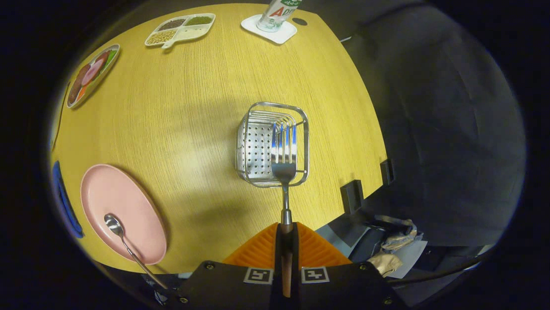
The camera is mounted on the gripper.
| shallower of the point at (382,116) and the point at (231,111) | The point at (231,111). |
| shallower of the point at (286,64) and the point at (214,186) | The point at (214,186). |
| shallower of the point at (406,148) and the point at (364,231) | The point at (406,148). |
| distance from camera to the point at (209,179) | 246mm. |
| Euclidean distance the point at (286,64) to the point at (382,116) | 673mm. |
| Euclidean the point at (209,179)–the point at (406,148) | 932mm. |
